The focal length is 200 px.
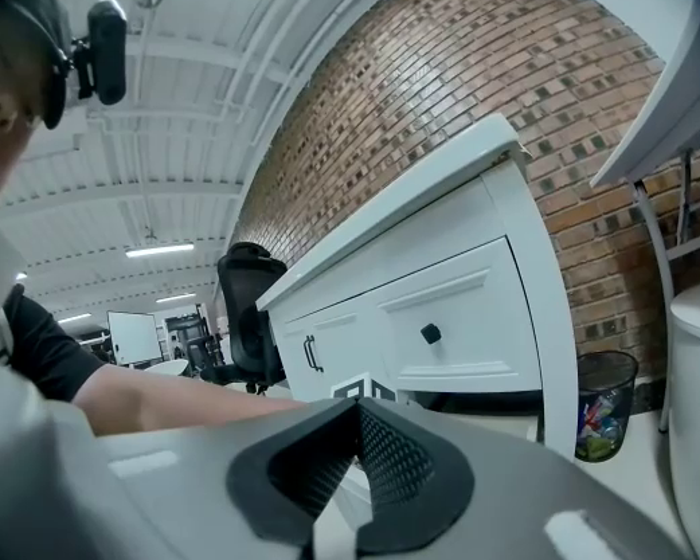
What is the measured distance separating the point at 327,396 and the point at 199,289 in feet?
16.12

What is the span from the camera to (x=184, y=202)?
2.63 meters

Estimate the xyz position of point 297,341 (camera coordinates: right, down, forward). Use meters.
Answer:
(-0.196, 0.228, 0.720)

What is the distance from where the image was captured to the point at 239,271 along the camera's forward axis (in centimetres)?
102.6

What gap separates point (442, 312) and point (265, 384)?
1058 mm

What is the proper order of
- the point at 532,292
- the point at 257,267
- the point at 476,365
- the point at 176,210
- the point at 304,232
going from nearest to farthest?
the point at 532,292 → the point at 476,365 → the point at 257,267 → the point at 304,232 → the point at 176,210

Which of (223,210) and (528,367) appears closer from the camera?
(528,367)

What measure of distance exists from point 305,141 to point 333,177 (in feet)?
1.71

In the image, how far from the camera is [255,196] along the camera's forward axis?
7.440ft

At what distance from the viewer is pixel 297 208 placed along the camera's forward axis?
1.54m

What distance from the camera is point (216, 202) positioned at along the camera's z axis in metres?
2.93

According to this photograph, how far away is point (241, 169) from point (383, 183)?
257.1 cm

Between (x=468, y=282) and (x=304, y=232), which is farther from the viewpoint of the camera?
(x=304, y=232)

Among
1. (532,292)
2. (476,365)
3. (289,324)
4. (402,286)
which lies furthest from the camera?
(289,324)

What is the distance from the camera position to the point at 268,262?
1.20 m

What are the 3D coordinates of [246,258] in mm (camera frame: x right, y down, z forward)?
(-579, -127, 1076)

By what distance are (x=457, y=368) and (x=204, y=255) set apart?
16.373ft

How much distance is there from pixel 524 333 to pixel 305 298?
558mm

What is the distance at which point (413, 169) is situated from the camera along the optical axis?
281 millimetres

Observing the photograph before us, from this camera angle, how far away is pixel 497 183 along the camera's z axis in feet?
0.73

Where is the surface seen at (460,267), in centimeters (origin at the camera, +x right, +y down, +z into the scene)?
(16.1, -2.0, 27.5)

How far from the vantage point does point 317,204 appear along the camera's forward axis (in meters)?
1.33

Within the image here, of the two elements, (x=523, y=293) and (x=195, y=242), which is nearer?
(x=523, y=293)
